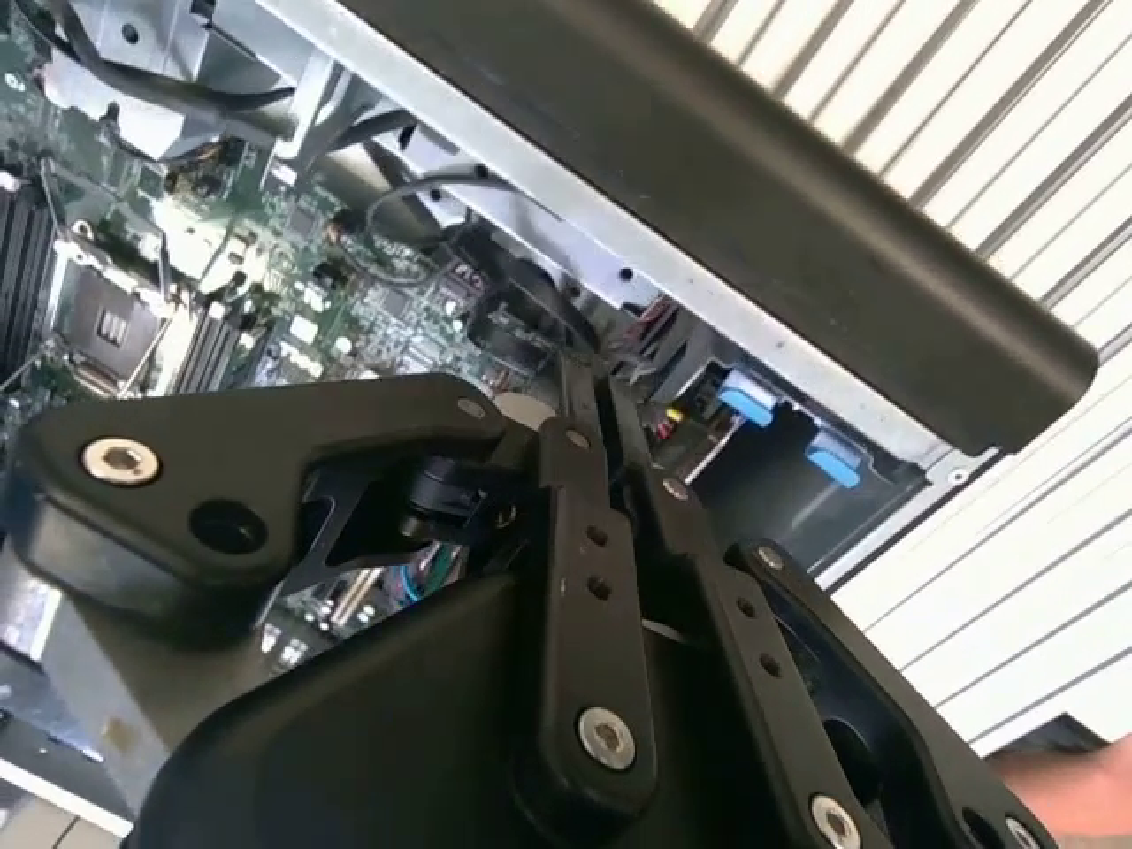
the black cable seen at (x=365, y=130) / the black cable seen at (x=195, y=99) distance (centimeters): 5.0
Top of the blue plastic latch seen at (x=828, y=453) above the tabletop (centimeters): 15.3
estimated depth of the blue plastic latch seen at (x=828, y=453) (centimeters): 19.7
